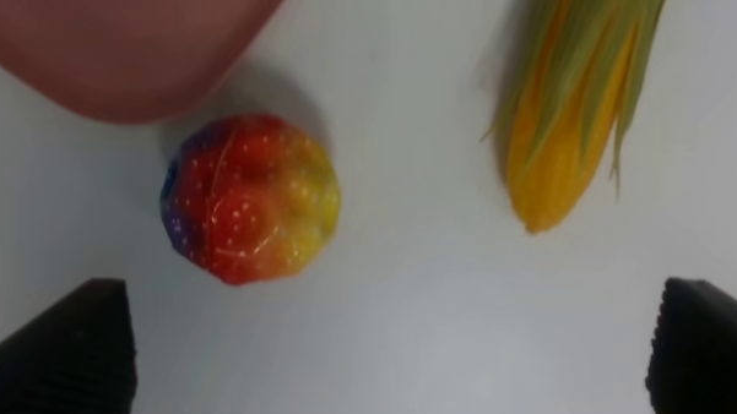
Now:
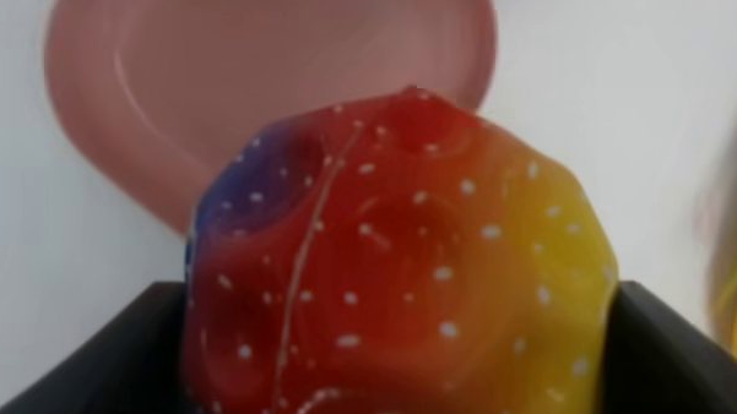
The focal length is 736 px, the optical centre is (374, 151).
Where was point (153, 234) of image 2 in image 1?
[16, 111]
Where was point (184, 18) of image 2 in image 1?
out of view
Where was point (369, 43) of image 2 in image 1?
out of view
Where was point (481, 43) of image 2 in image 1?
out of view
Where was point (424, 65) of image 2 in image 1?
out of view
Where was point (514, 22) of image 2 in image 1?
out of view
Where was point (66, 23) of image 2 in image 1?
out of view
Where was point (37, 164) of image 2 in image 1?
out of view
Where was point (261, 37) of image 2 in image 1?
out of view
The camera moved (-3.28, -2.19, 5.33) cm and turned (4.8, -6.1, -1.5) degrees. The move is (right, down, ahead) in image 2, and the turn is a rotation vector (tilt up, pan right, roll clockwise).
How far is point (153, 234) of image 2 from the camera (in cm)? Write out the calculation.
Same point in image 1: (16, 111)
Lens distortion: small
With the camera's turn undone = (16, 111) rotated by (-4.8, 6.1, 1.5) degrees = (109, 165)
Disparity in y = 165 − 234 = -69 px
Pixels from centre = 165 − 151 = 14 px
Depth = (focal length × move down − pixels from centre × move ahead) ÷ disparity = (736 × (-2.19) − 14 × 5.33) ÷ (-69) = (-1611.84 − 74.62) ÷ (-69) = -1686.46 ÷ (-69) = 24.4 cm
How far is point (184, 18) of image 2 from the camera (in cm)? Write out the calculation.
Same point in image 1: out of view, so can't triangulate
Estimated depth ≈ 24.3 cm
